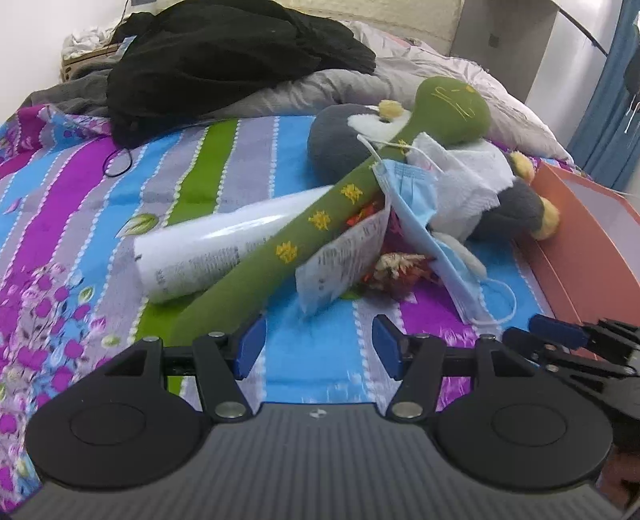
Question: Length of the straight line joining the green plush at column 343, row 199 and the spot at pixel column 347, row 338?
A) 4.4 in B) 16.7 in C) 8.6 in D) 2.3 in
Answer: A) 4.4 in

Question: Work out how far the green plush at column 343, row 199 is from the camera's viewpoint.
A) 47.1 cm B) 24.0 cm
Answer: B) 24.0 cm

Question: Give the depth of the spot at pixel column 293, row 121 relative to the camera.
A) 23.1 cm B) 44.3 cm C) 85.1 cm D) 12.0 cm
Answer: B) 44.3 cm

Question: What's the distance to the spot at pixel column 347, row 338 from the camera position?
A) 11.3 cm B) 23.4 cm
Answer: B) 23.4 cm

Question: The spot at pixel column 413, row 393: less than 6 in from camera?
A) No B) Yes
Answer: B) Yes

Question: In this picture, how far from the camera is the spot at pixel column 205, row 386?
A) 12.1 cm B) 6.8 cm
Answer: B) 6.8 cm

